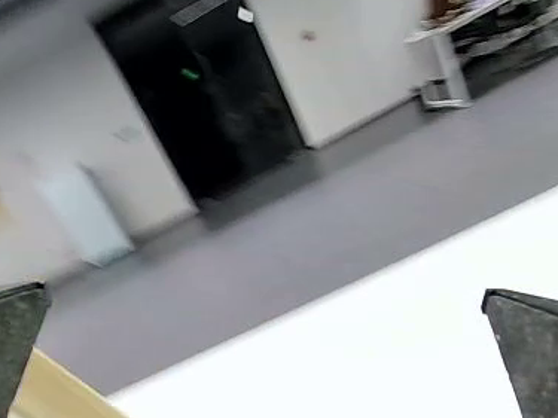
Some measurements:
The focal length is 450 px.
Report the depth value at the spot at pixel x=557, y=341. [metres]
0.072 m

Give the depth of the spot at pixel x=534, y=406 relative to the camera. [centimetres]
7.8 cm

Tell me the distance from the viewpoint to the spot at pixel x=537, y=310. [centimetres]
7.8 cm

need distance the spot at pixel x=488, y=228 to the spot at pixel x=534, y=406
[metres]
0.392 m

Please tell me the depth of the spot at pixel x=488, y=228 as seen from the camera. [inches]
17.2 in

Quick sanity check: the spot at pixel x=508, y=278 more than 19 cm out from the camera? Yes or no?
yes

